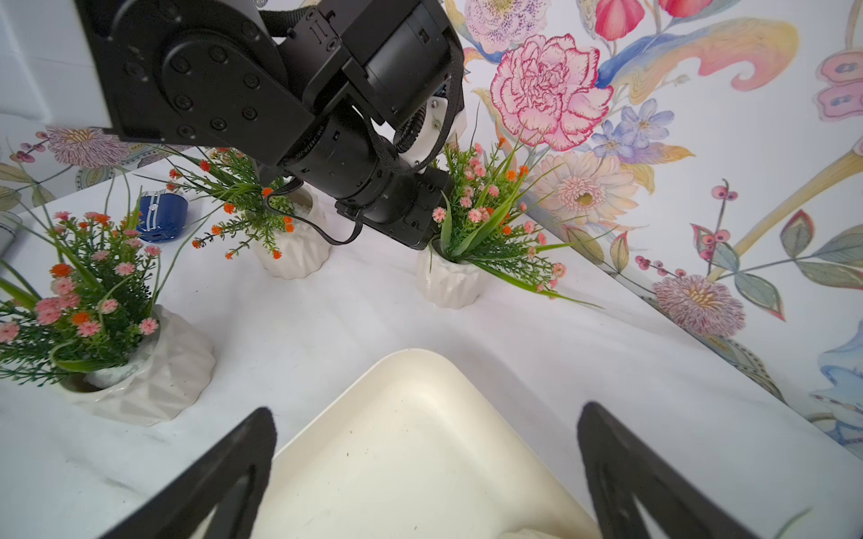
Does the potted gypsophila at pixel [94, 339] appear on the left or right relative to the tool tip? left
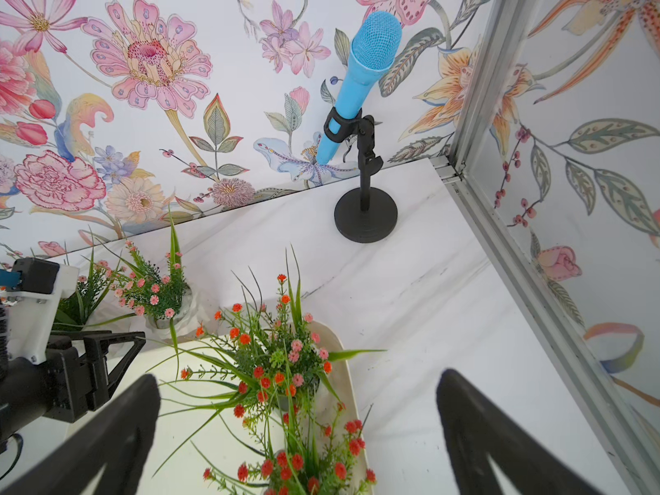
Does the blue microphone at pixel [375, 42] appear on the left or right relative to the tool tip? right
